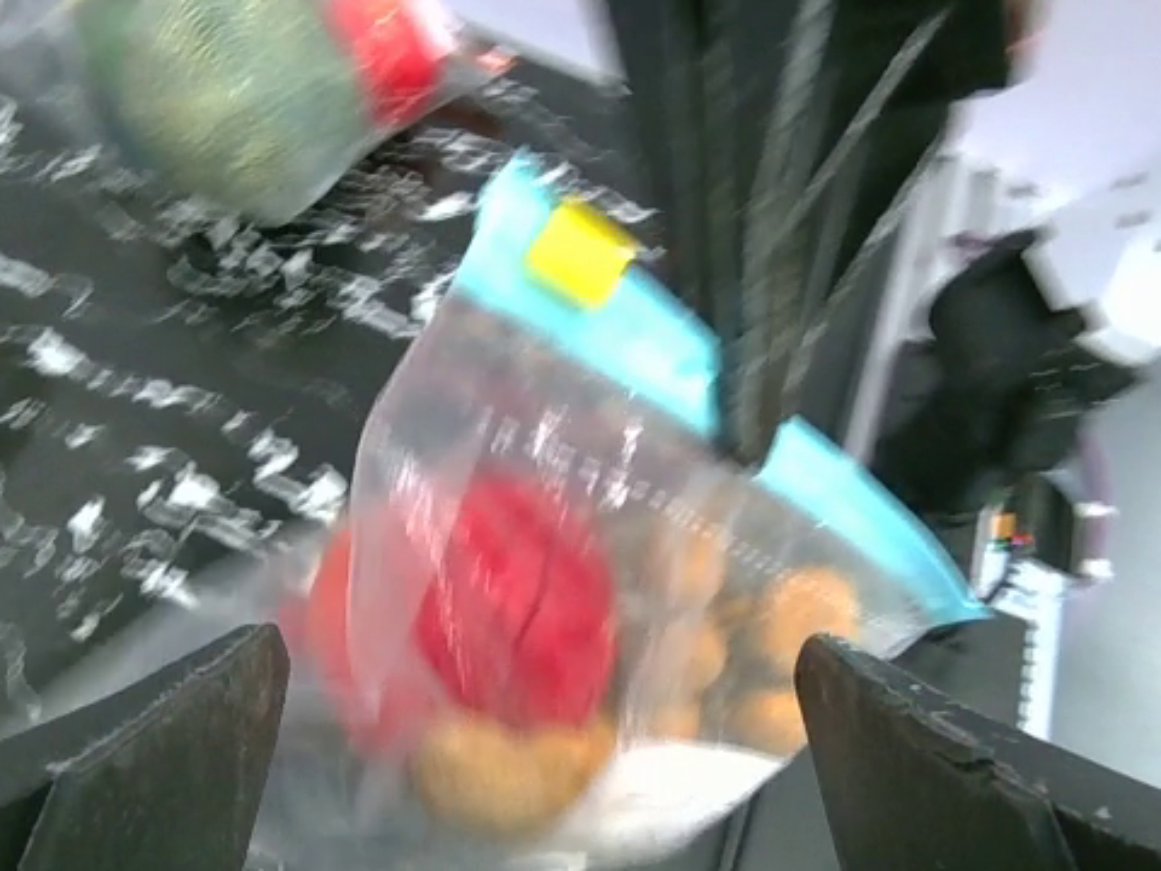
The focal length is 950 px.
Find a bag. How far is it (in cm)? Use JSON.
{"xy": [240, 76], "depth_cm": 44.5}
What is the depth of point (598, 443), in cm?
15.1
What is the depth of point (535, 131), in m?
0.63
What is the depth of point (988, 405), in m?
0.42
